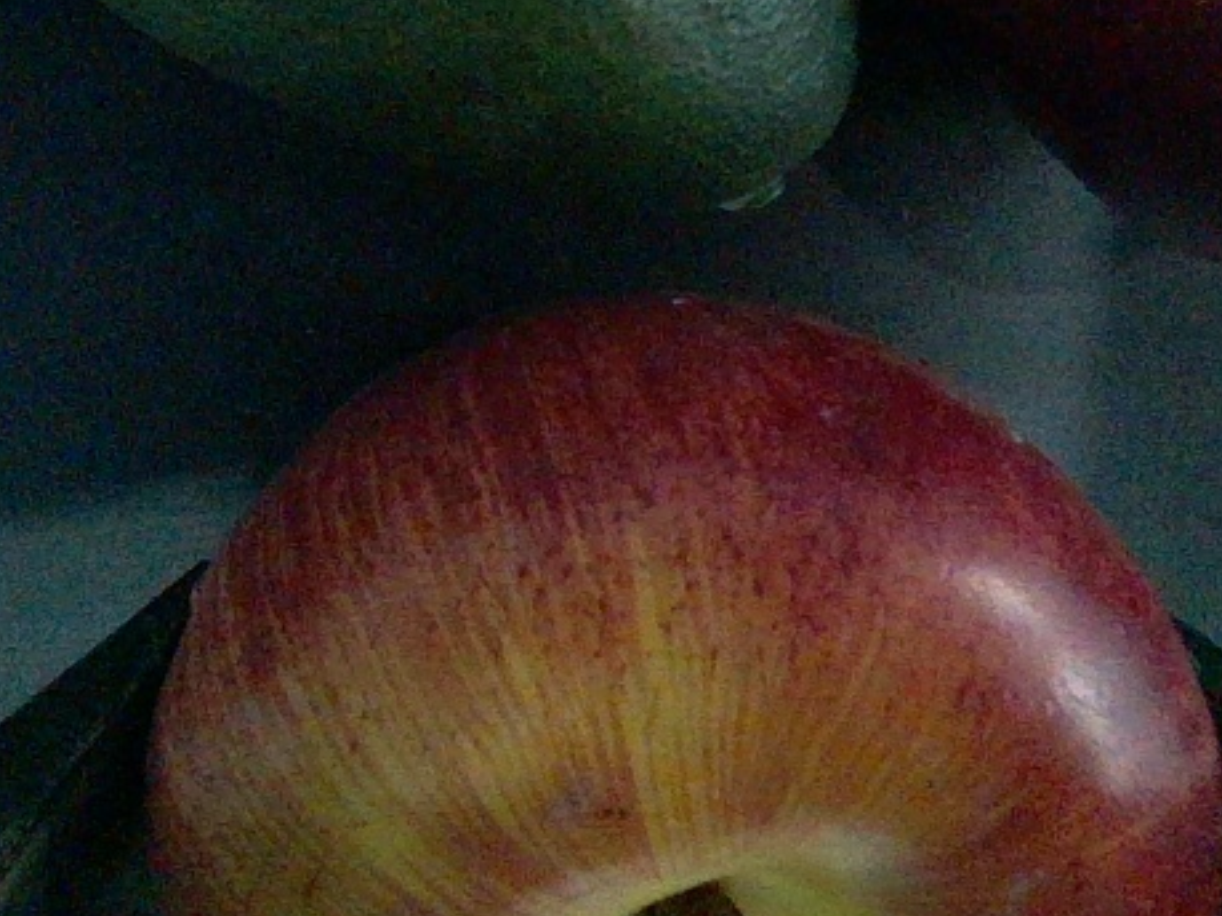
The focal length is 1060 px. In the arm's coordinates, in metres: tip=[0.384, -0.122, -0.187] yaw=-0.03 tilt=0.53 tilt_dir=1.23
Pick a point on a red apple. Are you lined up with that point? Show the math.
Red apple: at (672, 627)
Going straight down, the gripper lands at: (647, 607)
Gap right in the picture ≈ -0.009 m (as if seen from straight overhead; perspective puts the point's pixel right of the landing spot)
Gap up in the picture ≈ 0.009 m
Picture right, in the arm's axes = (cos(yaw), sin(yaw)) = (cos(-0.03), sin(-0.03)) = (1.000, -0.030)
Picture up, in the arm's axes = (-sin(yaw), cos(yaw)) = (0.030, 1.000)
Move = gap right × picture right + gap up × picture up = -0.009 × (1.000, -0.030) + 0.009 × (0.030, 1.000) = (-0.009, 0.009) m
Goal = tip + move = (0.384, -0.122) + (-0.009, 0.009) = (0.375, -0.113) m
Length of the move = √((-0.009)² + 0.009²) = 0.013 m
Lined up (within 0.02 m)? 0.013 < 0.02, so yes
